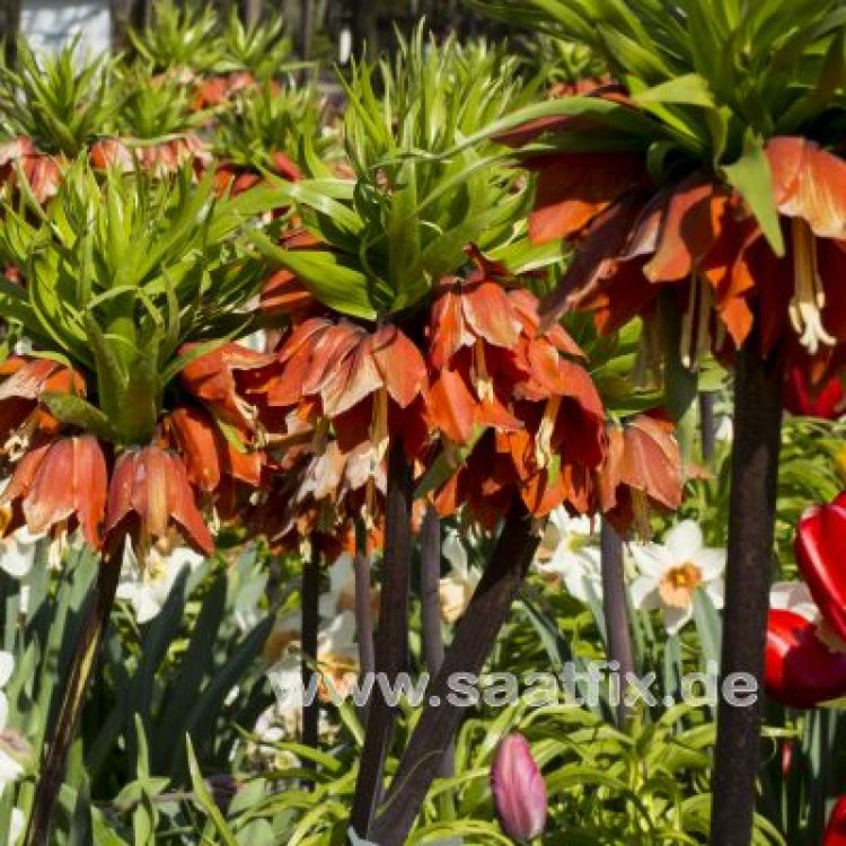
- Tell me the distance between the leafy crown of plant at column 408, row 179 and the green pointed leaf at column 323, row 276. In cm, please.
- 7 cm.
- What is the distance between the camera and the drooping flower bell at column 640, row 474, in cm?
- 140 cm.
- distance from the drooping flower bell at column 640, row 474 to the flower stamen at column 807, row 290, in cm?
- 36 cm.
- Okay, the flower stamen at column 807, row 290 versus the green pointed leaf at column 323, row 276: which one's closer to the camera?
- The flower stamen.
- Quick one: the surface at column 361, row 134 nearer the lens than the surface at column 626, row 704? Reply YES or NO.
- YES.
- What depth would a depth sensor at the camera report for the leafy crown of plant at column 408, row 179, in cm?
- 125 cm.
